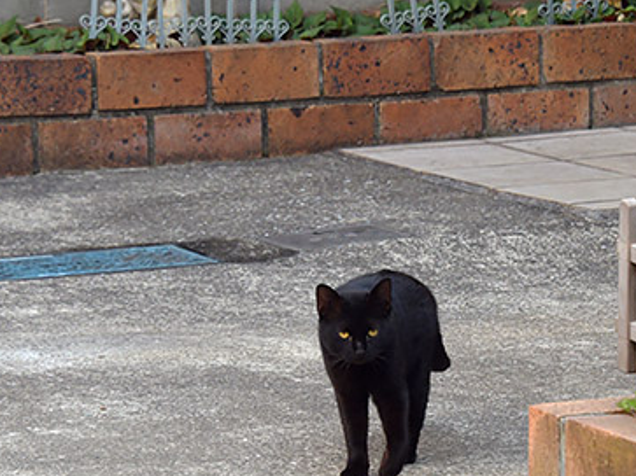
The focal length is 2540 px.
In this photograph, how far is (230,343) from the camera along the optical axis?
776 centimetres

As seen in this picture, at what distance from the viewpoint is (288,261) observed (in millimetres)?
9057

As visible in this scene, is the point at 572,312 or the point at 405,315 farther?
the point at 572,312

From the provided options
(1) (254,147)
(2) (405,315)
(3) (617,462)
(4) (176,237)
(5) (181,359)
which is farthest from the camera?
(1) (254,147)

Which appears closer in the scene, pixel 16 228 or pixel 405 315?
pixel 405 315

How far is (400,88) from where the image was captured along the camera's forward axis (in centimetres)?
1169

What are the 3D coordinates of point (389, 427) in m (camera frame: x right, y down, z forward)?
(0.17, 0.46, 6.16)

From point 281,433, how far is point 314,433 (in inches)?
3.4

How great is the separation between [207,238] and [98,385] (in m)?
2.43

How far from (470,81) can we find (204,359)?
4524 mm

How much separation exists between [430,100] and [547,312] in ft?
12.1

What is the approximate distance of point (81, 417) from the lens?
6827mm

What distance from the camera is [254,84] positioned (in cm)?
1142

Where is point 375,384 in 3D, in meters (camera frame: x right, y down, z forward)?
(0.14, 0.35, 6.15)

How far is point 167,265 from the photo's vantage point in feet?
29.8

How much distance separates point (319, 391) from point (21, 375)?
0.88m

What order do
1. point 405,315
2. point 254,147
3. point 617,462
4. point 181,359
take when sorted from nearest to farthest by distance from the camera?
point 617,462 < point 405,315 < point 181,359 < point 254,147

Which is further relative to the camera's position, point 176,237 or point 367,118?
point 367,118

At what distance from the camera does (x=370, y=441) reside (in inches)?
258

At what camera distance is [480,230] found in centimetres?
958

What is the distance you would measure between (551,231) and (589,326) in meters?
1.58

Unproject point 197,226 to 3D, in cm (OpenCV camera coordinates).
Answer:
(-47, -4, 984)

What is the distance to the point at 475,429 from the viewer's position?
6.69 meters
